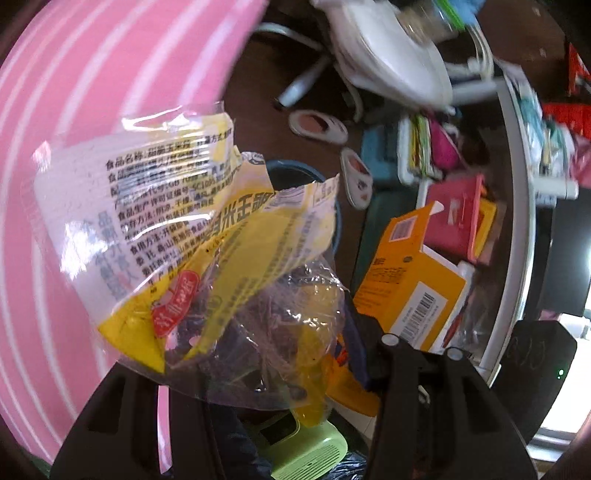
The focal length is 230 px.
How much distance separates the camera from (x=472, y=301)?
21.22 inches

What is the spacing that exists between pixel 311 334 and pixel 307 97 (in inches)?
35.65

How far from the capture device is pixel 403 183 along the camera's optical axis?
76.8 cm

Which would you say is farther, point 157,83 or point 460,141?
point 460,141

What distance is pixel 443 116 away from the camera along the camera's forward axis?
0.619 m

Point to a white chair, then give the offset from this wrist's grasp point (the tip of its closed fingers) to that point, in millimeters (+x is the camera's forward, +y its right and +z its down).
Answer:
[388,63], offset (209, 199, -408)

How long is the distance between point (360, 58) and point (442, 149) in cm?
51.7

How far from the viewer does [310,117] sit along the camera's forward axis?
0.763 meters

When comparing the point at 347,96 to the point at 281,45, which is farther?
the point at 347,96

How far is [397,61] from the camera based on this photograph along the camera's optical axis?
351 mm

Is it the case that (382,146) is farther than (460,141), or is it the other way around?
(382,146)

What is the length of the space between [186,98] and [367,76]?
409 mm

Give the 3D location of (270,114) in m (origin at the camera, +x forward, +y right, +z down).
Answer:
(0.713, -0.083, -0.445)

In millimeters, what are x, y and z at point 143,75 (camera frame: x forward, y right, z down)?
(143, -149, -164)

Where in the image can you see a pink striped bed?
(80,80)

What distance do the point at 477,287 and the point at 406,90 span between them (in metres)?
0.624

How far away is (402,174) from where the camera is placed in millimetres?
749

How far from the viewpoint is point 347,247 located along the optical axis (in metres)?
0.959

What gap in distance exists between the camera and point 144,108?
0.523ft
